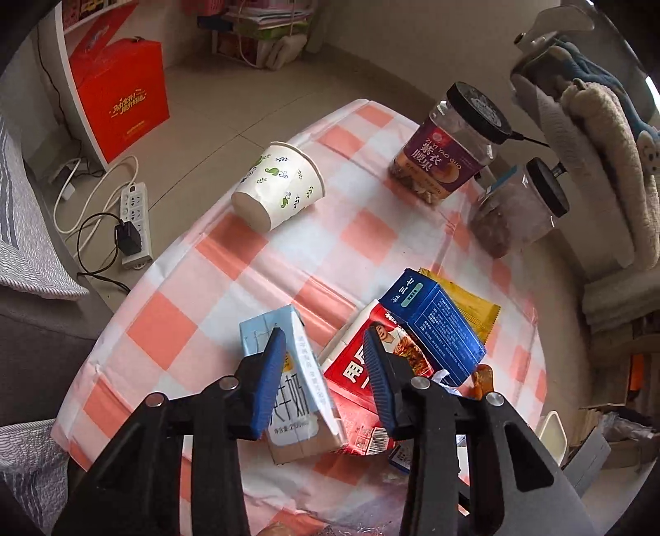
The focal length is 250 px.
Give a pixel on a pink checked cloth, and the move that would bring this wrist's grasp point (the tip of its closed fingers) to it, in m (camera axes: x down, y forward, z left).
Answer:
[256,264], offset (-0.044, 0.126, 0.070)

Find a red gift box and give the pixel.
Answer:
(122,99)

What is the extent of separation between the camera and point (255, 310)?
241mm

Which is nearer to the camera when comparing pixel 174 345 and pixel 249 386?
pixel 249 386

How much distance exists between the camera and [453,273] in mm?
323

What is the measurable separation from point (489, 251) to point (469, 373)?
229 mm

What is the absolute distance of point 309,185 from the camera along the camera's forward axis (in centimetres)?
26.1

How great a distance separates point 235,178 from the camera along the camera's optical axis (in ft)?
1.967

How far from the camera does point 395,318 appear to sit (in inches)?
9.50

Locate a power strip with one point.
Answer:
(137, 221)

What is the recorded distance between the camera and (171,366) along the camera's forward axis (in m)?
0.200

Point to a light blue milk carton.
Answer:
(297, 396)

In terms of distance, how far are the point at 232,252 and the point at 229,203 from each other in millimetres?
62

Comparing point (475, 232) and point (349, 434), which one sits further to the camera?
point (475, 232)

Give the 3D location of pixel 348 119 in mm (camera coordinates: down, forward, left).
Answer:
(-264, 379, -41)

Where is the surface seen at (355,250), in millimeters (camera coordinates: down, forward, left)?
(-27, 294, -36)

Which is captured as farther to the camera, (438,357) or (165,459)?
(438,357)

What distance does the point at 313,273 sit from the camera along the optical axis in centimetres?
27.0

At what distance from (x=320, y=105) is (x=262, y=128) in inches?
10.54

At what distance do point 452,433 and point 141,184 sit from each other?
2.320ft

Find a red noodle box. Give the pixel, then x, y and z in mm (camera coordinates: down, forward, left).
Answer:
[355,384], at (96, 205, -27)

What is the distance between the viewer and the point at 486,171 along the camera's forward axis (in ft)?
2.600
